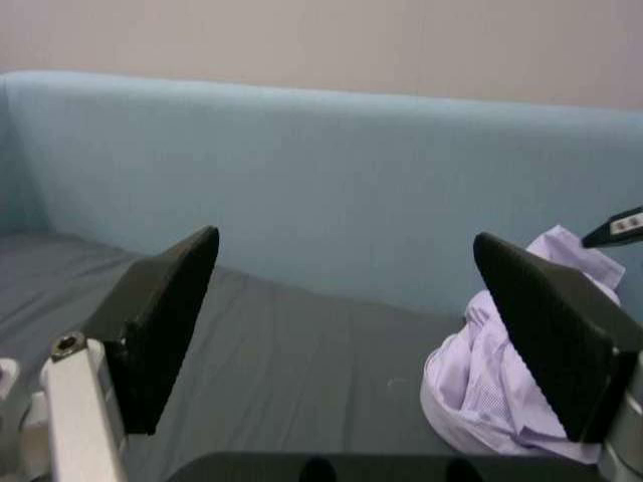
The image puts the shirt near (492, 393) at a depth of 0.416m.
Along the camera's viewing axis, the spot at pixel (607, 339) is 0.075m out.
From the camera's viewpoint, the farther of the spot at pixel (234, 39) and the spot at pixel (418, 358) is the spot at pixel (234, 39).
